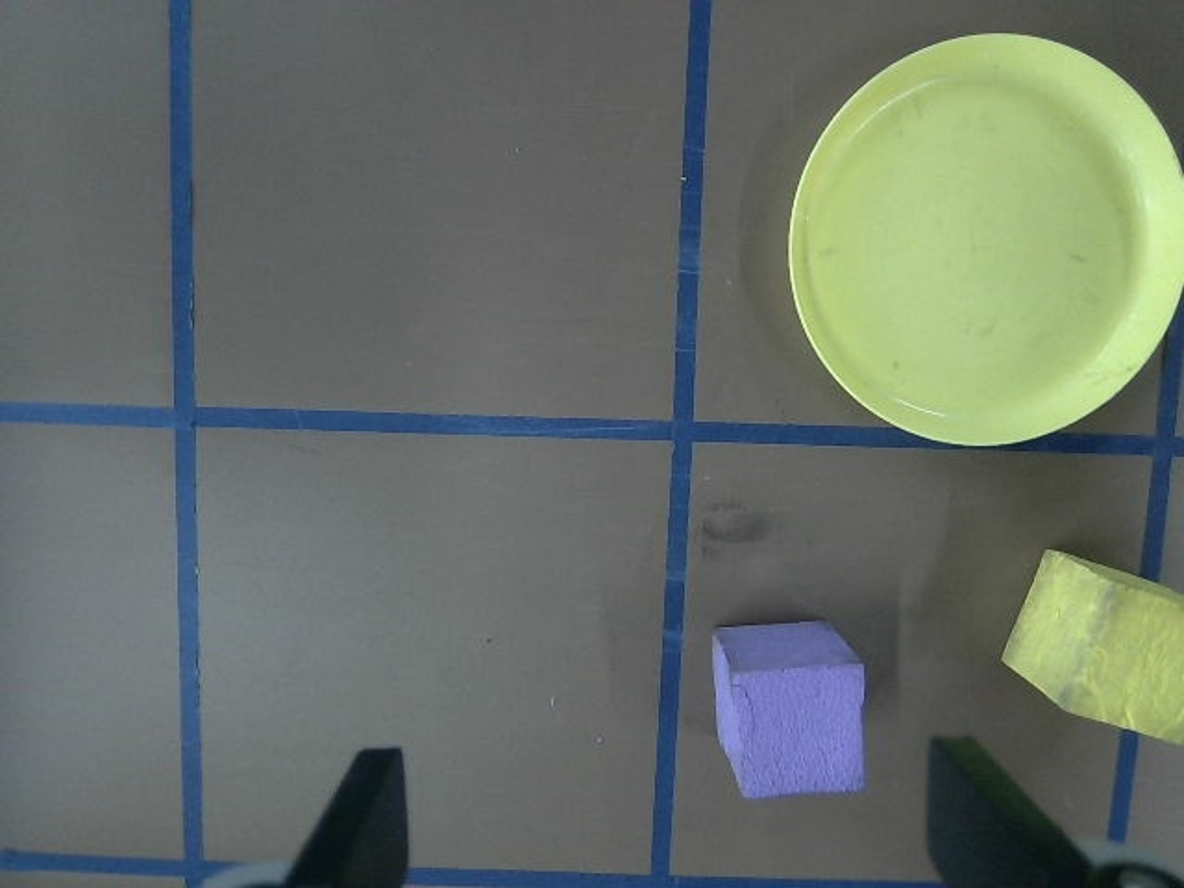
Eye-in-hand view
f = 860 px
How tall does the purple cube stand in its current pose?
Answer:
2.5 in
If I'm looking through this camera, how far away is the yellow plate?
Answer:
16.0 in
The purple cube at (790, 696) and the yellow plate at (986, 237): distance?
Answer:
9.2 in
